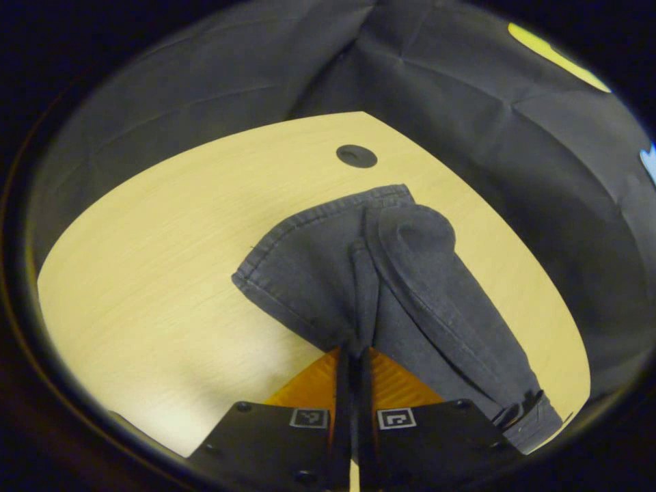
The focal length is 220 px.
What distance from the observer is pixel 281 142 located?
27.6cm

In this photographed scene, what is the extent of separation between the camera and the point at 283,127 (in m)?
0.30

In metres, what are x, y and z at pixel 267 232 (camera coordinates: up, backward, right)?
(0.013, -0.180, -0.051)

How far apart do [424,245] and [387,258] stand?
0.136ft

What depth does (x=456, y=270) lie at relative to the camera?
19.4 centimetres

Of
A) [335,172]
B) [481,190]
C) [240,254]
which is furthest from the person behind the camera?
[481,190]

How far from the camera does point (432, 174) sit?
0.30 m

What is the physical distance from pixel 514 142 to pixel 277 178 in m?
0.47

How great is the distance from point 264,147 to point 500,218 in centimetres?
38.8

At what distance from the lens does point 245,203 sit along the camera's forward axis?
206mm

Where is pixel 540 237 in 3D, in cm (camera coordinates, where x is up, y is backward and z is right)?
(2.5, -29.8, 44.6)

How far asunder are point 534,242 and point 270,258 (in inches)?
20.05

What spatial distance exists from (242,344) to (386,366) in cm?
10.2

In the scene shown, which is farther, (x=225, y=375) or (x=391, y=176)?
(x=391, y=176)

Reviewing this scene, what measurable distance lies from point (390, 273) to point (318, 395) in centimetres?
11.6

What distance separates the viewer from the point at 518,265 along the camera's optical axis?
0.23 metres

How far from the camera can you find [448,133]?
40.8 cm

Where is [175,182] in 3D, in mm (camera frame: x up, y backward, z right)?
(88, -209, -188)

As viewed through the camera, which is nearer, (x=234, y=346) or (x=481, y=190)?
(x=234, y=346)

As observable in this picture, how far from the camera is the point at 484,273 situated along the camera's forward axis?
0.21m

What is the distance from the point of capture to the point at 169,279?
0.499 feet

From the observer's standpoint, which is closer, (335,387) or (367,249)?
(335,387)

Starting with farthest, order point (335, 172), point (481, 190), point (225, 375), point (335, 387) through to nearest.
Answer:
point (481, 190) → point (335, 172) → point (225, 375) → point (335, 387)
